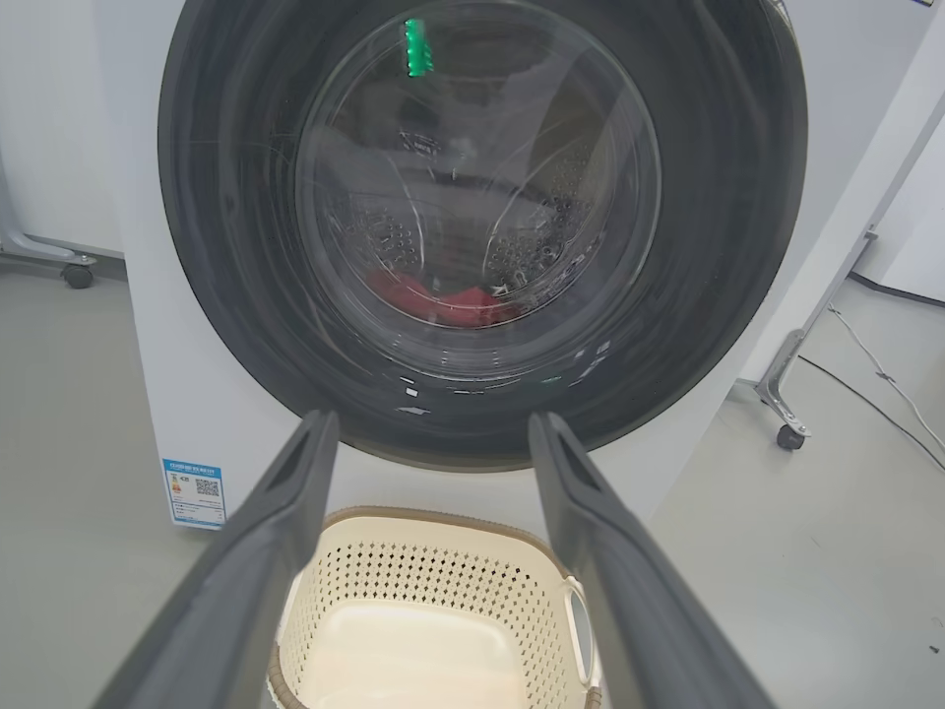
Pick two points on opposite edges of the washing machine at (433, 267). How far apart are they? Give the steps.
Real size: about 55.2 cm
Endpoints: (128, 267), (796, 267)
Size in the image = 796 - 128 = 668 px
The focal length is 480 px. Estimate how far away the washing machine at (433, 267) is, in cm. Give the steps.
Distance from the camera = focal length * real size / size in the image = 480 * 55.2 / 668 = 39.7 cm
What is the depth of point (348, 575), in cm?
51.3
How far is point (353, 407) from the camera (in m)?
0.413
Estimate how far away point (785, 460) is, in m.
1.001
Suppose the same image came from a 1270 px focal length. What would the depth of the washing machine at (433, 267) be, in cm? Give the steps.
Distance from the camera = focal length * real size / size in the image = 1270 * 55.2 / 668 = 104.9 cm
